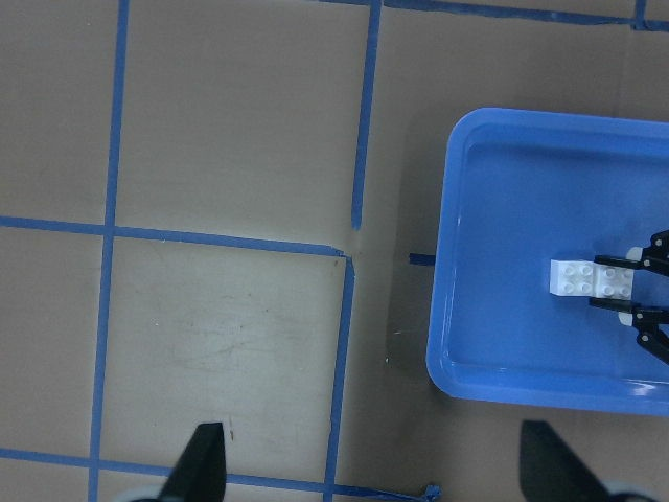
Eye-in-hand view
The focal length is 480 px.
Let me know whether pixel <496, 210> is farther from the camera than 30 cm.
yes

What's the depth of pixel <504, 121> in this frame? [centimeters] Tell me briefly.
Measured from the camera, pixel <504, 121> is 43.2 cm away.

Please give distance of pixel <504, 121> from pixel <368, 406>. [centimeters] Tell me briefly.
The straight-line distance between pixel <504, 121> and pixel <368, 406> is 30.0 cm.

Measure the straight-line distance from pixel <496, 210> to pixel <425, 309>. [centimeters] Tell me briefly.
The straight-line distance between pixel <496, 210> and pixel <425, 309> is 11.6 cm.

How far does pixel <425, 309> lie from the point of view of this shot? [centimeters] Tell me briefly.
In this image, the depth of pixel <425, 309> is roughly 47.4 cm.

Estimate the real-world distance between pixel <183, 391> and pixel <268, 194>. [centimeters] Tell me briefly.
The Euclidean distance from pixel <183, 391> to pixel <268, 194> measures 21.7 cm.

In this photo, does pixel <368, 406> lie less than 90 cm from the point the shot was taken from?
yes

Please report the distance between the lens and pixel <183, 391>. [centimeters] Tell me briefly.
The distance between the lens and pixel <183, 391> is 48.7 cm.

